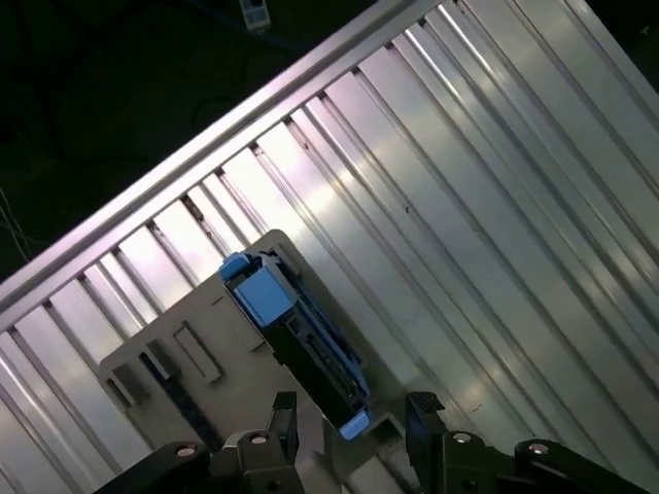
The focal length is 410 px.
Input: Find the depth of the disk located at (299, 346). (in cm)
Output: 22.1
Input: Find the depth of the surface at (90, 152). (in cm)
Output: 120.6
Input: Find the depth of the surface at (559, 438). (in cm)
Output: 37.8
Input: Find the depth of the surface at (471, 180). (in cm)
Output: 38.3
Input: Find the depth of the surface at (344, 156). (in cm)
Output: 38.3
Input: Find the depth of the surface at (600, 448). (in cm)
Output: 37.8
